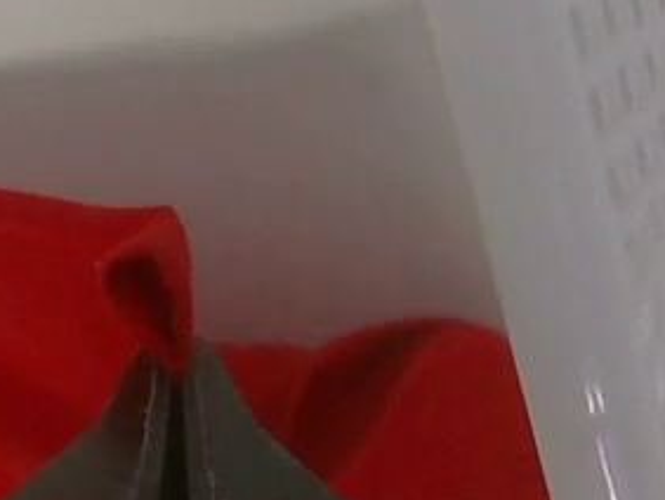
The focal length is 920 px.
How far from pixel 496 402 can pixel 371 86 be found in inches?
3.42

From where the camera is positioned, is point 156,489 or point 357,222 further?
point 357,222

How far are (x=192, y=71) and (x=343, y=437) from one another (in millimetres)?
110

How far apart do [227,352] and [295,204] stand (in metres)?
0.05

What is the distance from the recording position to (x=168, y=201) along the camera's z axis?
0.27m

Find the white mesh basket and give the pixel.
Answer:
[602, 31]

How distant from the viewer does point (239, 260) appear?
0.27 m

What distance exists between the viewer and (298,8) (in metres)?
0.24

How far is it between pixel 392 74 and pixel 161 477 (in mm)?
166

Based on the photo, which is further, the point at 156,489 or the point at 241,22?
the point at 241,22

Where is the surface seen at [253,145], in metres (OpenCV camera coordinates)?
(-0.022, -0.029, 0.257)

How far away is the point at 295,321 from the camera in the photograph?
26.8 centimetres

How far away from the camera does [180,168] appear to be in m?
0.27

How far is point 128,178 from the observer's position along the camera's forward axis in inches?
10.69

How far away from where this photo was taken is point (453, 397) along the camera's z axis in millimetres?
248

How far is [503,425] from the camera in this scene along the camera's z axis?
0.24 metres

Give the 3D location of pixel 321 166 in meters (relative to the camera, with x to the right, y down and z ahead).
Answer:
(-0.004, -0.023, 0.252)
